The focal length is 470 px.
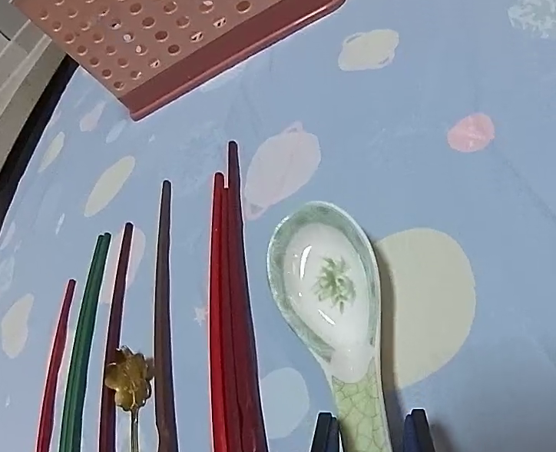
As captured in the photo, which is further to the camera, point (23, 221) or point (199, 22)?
point (23, 221)

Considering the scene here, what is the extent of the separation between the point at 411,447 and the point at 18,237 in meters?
0.404

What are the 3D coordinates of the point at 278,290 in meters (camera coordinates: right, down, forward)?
(0.000, 0.022, 0.160)

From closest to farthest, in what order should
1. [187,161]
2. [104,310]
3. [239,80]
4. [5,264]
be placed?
[104,310] < [187,161] < [239,80] < [5,264]

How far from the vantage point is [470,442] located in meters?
0.109

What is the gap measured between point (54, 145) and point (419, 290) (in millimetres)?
424

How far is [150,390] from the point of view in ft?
0.623

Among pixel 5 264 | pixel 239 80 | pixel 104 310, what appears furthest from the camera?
pixel 5 264

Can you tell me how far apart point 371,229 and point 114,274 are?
0.153 m

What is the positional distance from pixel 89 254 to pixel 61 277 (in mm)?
33

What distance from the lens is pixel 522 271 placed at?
4.99 inches

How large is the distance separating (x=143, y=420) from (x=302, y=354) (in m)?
0.081

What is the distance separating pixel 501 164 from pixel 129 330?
7.03 inches

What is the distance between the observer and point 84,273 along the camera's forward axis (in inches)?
10.95

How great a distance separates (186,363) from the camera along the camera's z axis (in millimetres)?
185

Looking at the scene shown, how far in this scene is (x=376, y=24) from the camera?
0.805ft

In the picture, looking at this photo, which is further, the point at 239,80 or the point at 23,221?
the point at 23,221

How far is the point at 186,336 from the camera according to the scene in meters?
0.193

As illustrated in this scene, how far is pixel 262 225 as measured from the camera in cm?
20.2

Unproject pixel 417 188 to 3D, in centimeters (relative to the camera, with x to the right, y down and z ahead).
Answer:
(4.9, -1.4, 16.6)

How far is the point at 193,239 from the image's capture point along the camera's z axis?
225 millimetres

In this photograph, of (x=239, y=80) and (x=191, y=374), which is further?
(x=239, y=80)

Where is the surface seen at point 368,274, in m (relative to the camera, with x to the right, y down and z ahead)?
(0.028, 0.015, 0.147)
